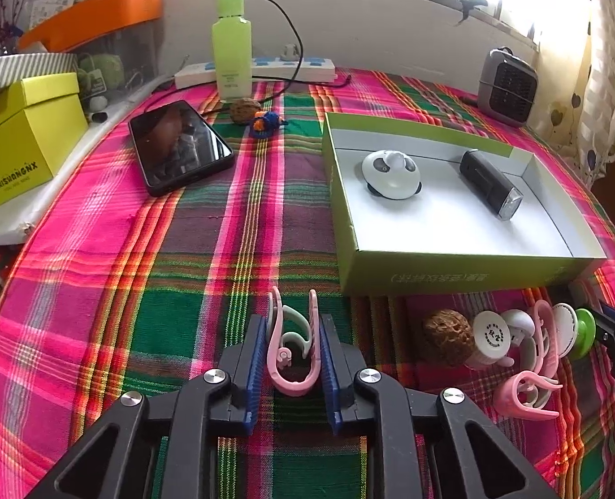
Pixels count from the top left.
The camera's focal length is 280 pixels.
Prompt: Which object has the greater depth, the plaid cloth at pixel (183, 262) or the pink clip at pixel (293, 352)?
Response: The plaid cloth

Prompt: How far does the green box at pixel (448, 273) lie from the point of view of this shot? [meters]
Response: Around 0.124 meters

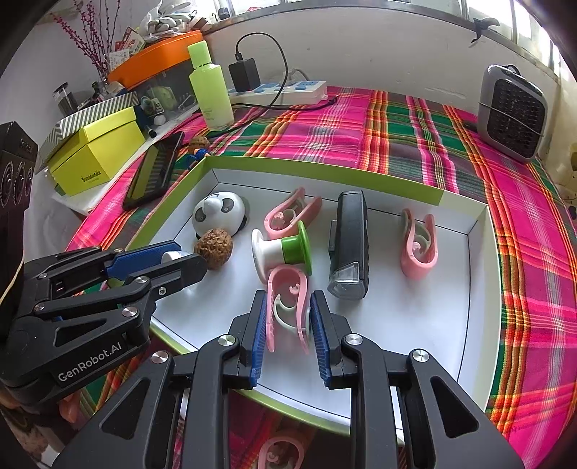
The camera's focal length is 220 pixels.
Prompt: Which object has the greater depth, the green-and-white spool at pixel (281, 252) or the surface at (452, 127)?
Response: The surface at (452, 127)

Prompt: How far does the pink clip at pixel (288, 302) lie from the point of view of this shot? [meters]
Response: Around 0.123 meters

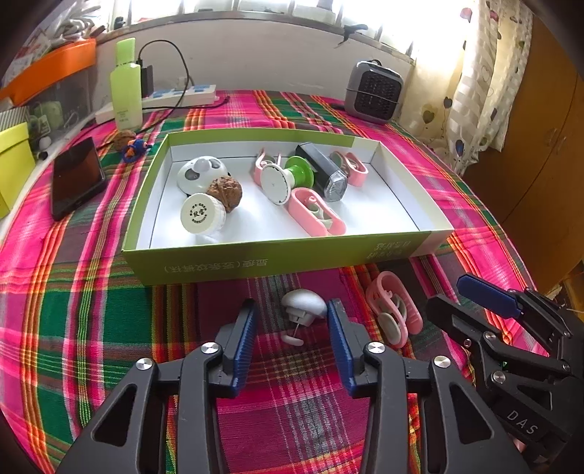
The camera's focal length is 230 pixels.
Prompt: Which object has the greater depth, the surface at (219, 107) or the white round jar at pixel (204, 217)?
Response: The surface at (219, 107)

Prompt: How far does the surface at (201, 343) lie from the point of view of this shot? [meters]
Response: Around 0.109 meters

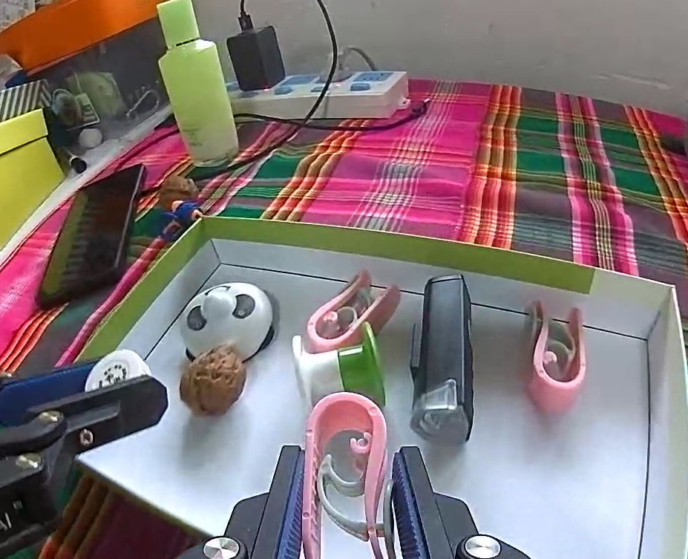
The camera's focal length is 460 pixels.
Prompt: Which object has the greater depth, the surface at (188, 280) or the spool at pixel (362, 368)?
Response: The surface at (188, 280)

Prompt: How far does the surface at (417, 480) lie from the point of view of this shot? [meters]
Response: Around 0.095 meters

